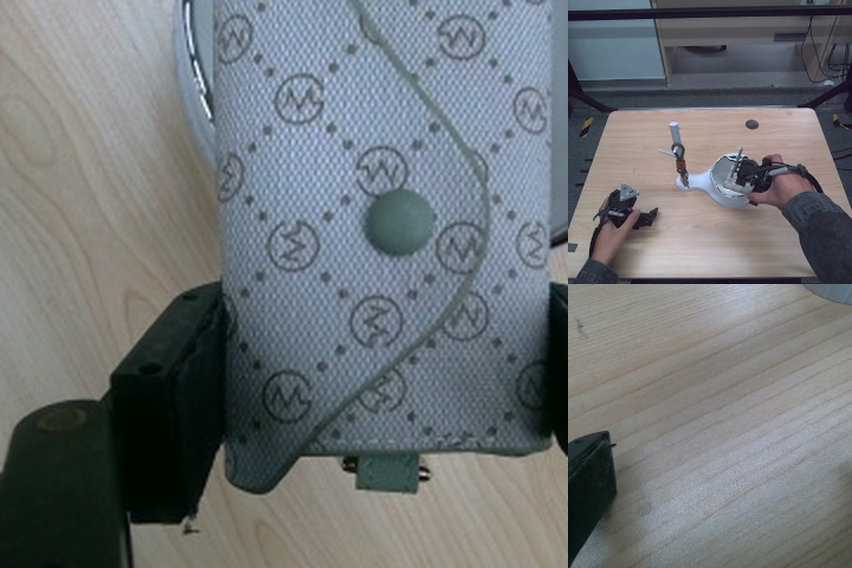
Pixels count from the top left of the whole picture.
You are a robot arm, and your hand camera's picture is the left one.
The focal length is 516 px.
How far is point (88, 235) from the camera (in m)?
0.189
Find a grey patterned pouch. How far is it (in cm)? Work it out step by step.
Location: (385, 223)
Endpoints: (223, 246), (547, 246)
Apparent size = 547 - 223 = 324 px
Physical size ≈ 5.2 cm
Depth = focal length · physical size / apparent size = 516 · 5.2 / 324 = 8.3 cm
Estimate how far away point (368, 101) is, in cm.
7.6
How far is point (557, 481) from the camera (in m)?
0.282
